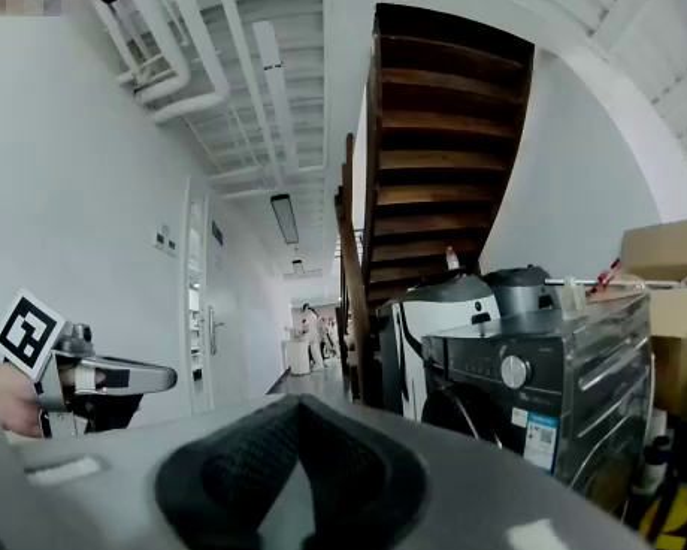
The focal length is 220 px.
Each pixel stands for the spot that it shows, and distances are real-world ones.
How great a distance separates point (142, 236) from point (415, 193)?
6.300ft

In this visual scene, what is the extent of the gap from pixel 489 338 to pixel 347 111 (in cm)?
168.1

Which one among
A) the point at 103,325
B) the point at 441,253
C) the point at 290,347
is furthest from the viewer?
the point at 290,347

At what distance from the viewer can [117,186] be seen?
70.7 centimetres

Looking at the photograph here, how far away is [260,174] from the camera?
1.89 m

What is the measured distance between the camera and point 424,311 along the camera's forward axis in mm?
1152

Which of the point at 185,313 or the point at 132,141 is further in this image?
the point at 185,313

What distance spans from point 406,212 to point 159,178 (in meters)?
1.90

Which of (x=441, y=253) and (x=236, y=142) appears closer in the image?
(x=236, y=142)

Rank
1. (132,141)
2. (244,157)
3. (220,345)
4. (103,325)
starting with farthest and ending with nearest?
(244,157) > (220,345) > (132,141) > (103,325)

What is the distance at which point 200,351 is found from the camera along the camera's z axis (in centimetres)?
129.2

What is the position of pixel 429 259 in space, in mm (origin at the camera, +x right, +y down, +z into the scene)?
(927, -170, 2431)

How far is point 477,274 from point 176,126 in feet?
10.08

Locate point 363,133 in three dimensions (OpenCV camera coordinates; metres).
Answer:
(0.203, -1.182, 1.761)

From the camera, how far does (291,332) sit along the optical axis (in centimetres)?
446.9

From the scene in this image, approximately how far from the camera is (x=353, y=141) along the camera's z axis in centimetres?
175.4

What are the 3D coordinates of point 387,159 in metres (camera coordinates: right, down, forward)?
(0.339, -0.836, 1.571)

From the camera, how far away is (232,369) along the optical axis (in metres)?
1.77

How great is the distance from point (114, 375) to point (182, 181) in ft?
5.56

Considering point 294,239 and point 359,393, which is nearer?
point 359,393

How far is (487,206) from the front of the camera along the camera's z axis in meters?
2.05

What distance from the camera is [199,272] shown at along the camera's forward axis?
1380 millimetres

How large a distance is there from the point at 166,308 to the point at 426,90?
6.989ft
